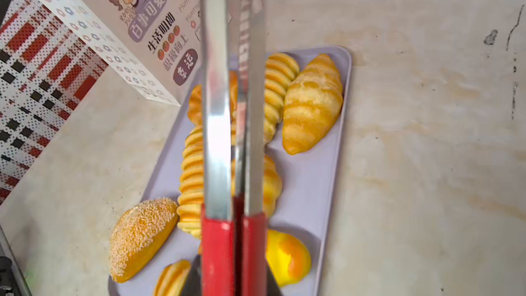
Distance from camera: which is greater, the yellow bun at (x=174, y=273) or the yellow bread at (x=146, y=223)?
yellow bread
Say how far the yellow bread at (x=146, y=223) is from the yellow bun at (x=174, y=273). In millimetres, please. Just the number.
72
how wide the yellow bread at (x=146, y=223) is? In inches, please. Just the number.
2.4
